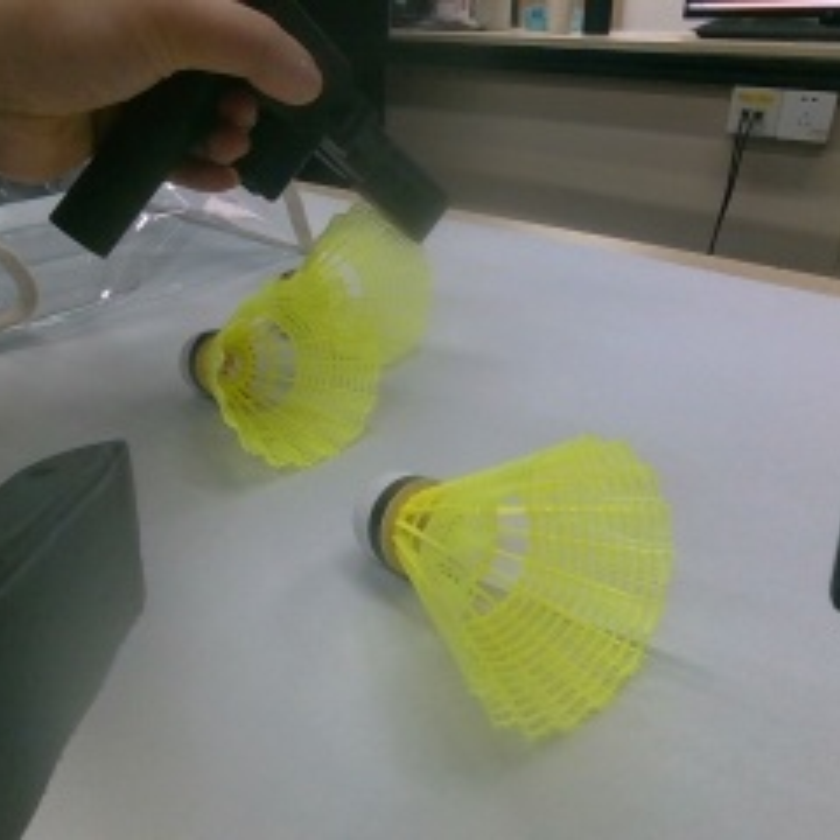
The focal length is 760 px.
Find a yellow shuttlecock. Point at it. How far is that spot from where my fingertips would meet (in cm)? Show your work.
Where the fingertips would meet: pixel (478, 477), depth ≈ 11.2 cm
Yellow shuttlecock: pixel (526, 544), depth ≈ 21.6 cm
Forward = object depth − fingertip depth = 21.6 − 11.2 = 10.4 cm
Right of the fingertips ≈ 2.2 cm
Down from the fingertips ≈ 2.7 cm
Total distance = √(forward² + right² + down²) = √(10.4² + 2.2² + 2.7²) = 11.0 cm
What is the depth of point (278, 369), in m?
0.294
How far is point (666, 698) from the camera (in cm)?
17.5
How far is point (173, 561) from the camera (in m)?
0.217
